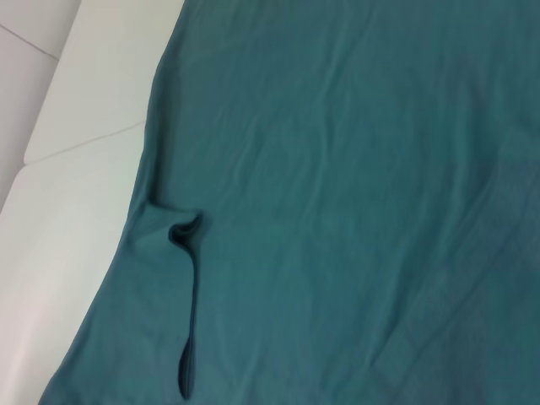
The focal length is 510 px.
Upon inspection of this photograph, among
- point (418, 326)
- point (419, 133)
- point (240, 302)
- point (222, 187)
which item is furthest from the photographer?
point (222, 187)

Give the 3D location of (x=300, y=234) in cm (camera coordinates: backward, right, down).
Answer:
(-36.8, 1.8, 2.2)

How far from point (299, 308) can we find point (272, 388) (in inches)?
2.11

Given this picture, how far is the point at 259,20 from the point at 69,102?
40.0 centimetres

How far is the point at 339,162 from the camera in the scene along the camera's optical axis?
14.54 inches

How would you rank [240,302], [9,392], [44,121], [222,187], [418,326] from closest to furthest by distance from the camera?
[418,326], [240,302], [222,187], [9,392], [44,121]

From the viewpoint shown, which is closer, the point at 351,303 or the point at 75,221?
the point at 351,303

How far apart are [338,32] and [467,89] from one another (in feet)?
0.47

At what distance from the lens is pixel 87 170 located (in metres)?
0.65

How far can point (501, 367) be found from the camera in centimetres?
24.9

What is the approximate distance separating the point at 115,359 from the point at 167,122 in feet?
0.82

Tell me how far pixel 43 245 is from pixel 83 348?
0.697ft

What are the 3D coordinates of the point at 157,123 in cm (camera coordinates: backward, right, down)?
(-56.5, -13.0, -8.9)

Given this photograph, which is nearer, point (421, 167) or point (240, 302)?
point (421, 167)

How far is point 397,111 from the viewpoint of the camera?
351 millimetres

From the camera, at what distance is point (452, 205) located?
29.7 centimetres

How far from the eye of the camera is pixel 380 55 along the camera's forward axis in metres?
0.38

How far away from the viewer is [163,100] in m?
0.58

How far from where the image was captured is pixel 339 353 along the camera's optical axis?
31.1 cm

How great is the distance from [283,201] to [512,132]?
0.17 m

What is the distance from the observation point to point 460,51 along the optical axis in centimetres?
33.6

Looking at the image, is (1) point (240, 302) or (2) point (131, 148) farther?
(2) point (131, 148)

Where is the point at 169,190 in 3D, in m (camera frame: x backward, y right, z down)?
(-0.504, -0.104, -0.014)
